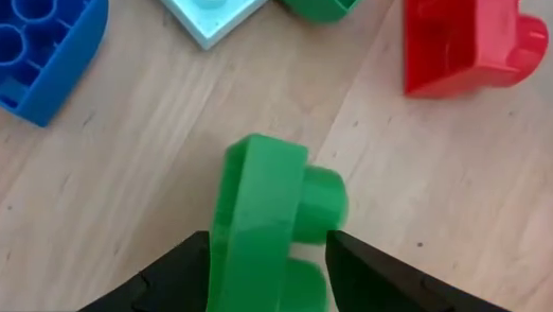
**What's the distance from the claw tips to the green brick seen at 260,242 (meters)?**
0.014 m

